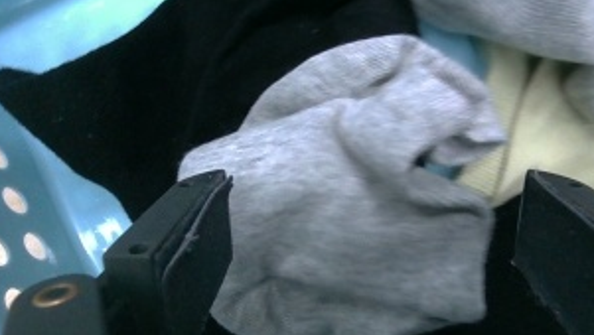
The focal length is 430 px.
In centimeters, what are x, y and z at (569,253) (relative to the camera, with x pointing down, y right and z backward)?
(1.6, 5.1, -7.6)

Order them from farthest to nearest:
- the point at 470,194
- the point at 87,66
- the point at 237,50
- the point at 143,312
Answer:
1. the point at 237,50
2. the point at 87,66
3. the point at 470,194
4. the point at 143,312

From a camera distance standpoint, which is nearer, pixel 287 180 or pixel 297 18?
pixel 287 180

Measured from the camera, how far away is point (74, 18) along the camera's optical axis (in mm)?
160

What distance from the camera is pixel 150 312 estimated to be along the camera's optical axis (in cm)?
6.6

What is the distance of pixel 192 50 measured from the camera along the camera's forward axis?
0.148 meters

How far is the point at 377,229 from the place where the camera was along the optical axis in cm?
9.6

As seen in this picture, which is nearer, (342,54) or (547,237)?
(547,237)

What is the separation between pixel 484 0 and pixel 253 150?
0.076 meters

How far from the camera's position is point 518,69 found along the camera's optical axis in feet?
0.495

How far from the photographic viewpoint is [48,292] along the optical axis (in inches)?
2.60

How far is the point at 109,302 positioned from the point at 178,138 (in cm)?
7.9

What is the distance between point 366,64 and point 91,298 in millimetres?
77

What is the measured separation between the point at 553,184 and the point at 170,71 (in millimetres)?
116

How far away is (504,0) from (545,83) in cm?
5.3

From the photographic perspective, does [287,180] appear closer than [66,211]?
Yes

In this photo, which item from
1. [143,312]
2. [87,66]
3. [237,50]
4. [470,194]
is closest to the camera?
[143,312]

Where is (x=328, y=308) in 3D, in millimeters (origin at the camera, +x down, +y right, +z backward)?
(34, 8, -101)

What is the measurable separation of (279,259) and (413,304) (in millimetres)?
40

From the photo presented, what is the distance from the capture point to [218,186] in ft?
0.293

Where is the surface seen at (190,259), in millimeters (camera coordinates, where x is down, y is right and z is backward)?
(16, -18, -74)

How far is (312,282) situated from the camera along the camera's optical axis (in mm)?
98

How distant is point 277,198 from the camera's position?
9.6 centimetres
